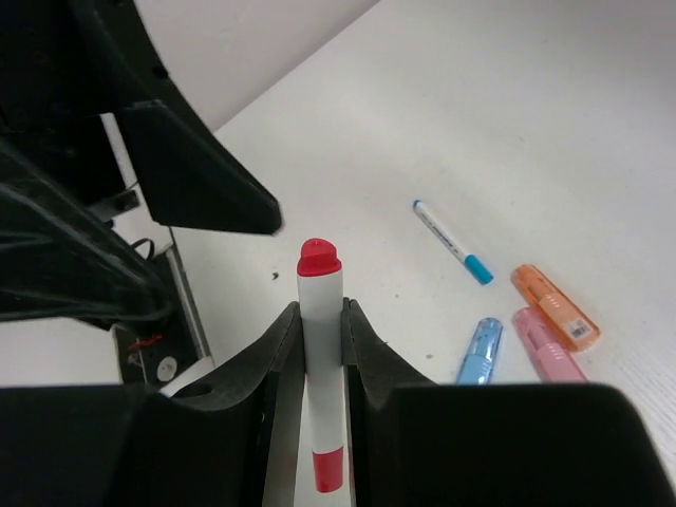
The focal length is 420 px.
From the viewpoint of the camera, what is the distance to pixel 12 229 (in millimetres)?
119

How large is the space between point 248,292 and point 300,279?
0.402 metres

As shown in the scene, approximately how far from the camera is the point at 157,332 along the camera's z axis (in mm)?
527

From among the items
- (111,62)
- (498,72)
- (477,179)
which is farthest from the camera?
(498,72)

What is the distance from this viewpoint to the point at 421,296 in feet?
1.337

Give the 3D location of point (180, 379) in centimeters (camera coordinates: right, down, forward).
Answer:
(-18.7, 14.4, 48.5)

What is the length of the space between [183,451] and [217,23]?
0.713m

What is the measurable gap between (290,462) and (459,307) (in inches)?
12.39

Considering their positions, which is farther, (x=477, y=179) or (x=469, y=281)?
(x=477, y=179)

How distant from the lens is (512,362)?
1.131ft

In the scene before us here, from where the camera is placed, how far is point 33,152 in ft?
0.511

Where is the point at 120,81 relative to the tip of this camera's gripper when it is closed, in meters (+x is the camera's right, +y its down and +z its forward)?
(-0.081, -0.088, 0.012)

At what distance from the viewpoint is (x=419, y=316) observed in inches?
15.72

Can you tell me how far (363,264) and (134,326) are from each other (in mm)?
294

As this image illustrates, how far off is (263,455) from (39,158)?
0.507 feet

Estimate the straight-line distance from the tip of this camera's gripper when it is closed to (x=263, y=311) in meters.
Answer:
0.348

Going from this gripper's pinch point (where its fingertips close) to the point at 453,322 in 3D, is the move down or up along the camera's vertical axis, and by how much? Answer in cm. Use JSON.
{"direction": "down", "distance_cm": 4.1}

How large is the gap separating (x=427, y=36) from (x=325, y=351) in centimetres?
58.6

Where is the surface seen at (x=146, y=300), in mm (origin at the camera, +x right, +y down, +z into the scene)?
(-53, 12, 114)

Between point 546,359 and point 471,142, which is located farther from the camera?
point 471,142

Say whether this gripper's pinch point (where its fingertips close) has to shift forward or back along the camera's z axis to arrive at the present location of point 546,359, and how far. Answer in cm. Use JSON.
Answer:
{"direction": "forward", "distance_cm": 17.6}

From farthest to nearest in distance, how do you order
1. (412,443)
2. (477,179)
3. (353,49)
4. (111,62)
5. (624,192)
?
(353,49), (477,179), (624,192), (111,62), (412,443)

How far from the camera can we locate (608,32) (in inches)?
18.08

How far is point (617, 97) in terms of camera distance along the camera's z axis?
417 mm

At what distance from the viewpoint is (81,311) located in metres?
0.124

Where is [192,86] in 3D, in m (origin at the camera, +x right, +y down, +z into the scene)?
(-0.238, -0.275, 0.670)
